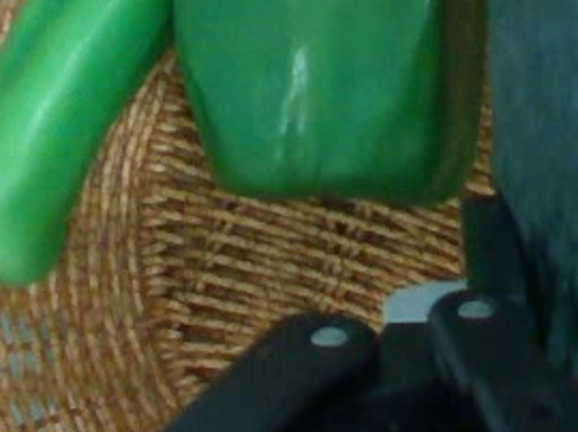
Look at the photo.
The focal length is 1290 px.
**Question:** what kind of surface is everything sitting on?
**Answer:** brown woven wicker

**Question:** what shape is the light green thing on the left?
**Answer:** long and narrow with a rounded end

**Question:** By how much does the camera's distance to the spot at <120, 60> exceed its distance to the spot at <540, 22>? Use a full sentence.
**Answer:** The extra depth of the spot at <120, 60> over the spot at <540, 22> is 0.115 meters.

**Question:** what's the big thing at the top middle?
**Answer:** a green bell pepper

**Question:** The green bell pepper at <326, 16> — depth? Use a full sentence.
**Answer:** Looking through the camera, the green bell pepper at <326, 16> is about 0.258 meters away.

